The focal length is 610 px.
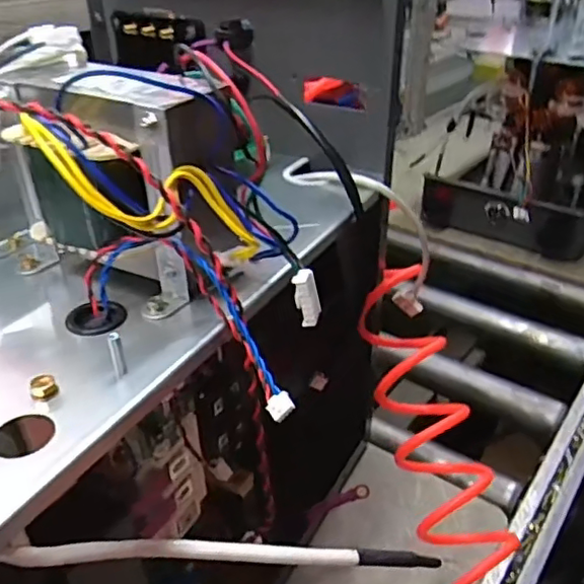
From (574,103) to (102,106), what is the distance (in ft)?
2.82

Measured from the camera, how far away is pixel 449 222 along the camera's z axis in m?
1.04

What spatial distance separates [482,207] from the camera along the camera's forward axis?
3.294 ft

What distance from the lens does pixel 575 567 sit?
1.08m

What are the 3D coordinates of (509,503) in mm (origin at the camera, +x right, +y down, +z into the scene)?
(215, 208, 579)

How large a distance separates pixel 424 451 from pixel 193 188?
0.45 meters

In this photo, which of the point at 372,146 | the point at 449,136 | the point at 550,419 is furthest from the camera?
the point at 449,136

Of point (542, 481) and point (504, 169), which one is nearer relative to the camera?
point (542, 481)

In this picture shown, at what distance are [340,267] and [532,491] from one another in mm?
292

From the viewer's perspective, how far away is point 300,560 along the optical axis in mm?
318

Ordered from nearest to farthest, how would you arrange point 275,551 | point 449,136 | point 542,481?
point 275,551 → point 542,481 → point 449,136

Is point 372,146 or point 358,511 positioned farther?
point 358,511

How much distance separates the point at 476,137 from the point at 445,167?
0.260 ft

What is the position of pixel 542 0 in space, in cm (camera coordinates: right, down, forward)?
(42.5, -49.1, 103.2)

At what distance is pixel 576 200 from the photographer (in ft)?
3.42

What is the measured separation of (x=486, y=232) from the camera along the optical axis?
39.48 inches

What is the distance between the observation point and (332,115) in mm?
477

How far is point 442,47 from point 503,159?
141.7 cm

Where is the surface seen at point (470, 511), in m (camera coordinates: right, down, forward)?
(0.166, 0.203, 0.544)

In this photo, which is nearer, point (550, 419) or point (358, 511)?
point (358, 511)

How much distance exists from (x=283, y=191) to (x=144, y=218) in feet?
0.65

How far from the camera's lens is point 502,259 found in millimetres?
982

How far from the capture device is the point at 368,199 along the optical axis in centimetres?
45.9
